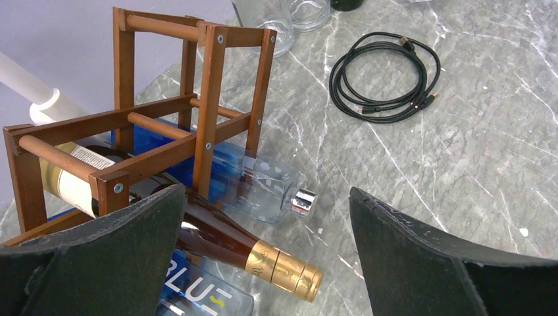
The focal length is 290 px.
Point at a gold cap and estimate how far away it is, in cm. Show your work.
Location: (295, 274)
Edges: (250, 253), (318, 287)
Apparent size = √((318 − 250)² + (287 − 253)²) = 76 px
Physical size ≈ 6.2 cm
Distance from the camera = focal length × physical size ÷ apparent size = 290 × 6.2 ÷ 76 = 23.7 cm
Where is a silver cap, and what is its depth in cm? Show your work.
Location: (304, 199)
Edges: (299, 214), (309, 190)
Apparent size = √((309 − 299)² + (214 − 190)²) = 26 px
Physical size ≈ 2.9 cm
Distance from the camera = focal length × physical size ÷ apparent size = 290 × 2.9 ÷ 26 = 32.3 cm
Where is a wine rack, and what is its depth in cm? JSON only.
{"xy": [31, 141], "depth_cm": 23.6}
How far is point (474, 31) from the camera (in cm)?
47.9
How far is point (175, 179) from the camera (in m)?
0.285
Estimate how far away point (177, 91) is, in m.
0.552
